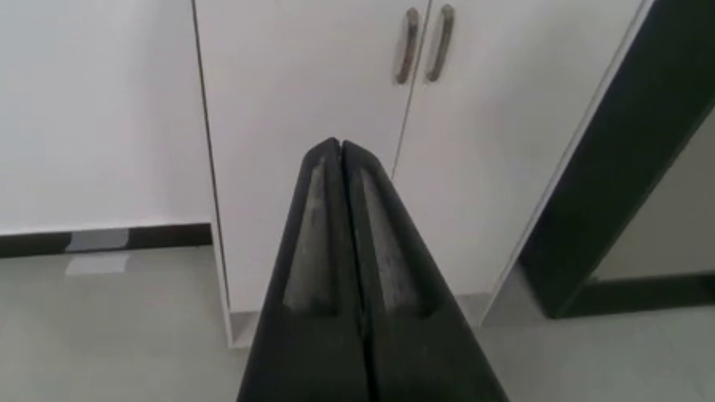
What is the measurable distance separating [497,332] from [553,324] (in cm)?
12.2

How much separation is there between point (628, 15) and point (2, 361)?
110.1 cm

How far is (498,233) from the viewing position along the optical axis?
0.86 m

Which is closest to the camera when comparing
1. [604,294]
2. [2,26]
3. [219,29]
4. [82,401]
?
[219,29]

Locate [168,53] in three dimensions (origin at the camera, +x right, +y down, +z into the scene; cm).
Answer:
(-29.7, -23.1, 77.8)

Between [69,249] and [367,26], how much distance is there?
84.8cm

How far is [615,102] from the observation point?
0.88m

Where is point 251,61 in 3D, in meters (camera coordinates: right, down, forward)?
(-0.111, -0.144, 0.524)

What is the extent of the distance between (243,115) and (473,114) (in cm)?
28.3

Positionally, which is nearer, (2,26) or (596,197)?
(2,26)

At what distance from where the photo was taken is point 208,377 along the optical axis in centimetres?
92.7

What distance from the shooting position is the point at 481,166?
2.406 feet

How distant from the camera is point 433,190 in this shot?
0.75 m

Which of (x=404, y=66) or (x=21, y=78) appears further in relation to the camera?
(x=21, y=78)

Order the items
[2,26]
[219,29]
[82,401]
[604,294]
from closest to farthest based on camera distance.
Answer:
1. [219,29]
2. [2,26]
3. [82,401]
4. [604,294]

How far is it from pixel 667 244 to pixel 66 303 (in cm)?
112.7

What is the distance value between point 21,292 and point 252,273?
553 mm

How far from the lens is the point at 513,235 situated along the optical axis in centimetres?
87.1

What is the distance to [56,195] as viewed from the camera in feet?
3.07

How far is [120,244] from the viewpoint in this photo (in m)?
1.06

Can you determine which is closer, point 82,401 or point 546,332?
point 82,401

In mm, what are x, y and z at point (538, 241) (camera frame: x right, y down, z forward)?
(369, 83, 1126)

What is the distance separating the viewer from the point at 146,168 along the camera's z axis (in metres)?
0.94
